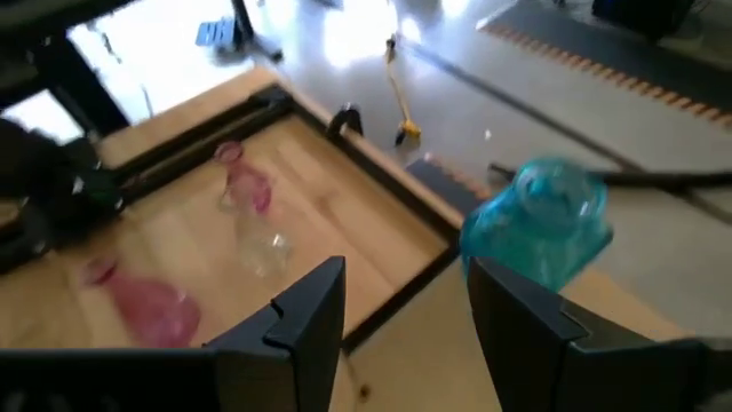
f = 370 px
(1) Say the depth of point x=579, y=145.
Solution: 1.76 m
(2) Camera-wise, point x=261, y=161 or point x=408, y=359, which is closer?
Solution: point x=408, y=359
(3) Say which is more distant from the camera: point x=310, y=33 or point x=108, y=314.
Solution: point x=310, y=33
(4) What is the distance between the camera and point x=265, y=45?
Solution: 2.44 m
(5) I need to know: is point x=524, y=73 over 3 m from the camera?
Solution: nope
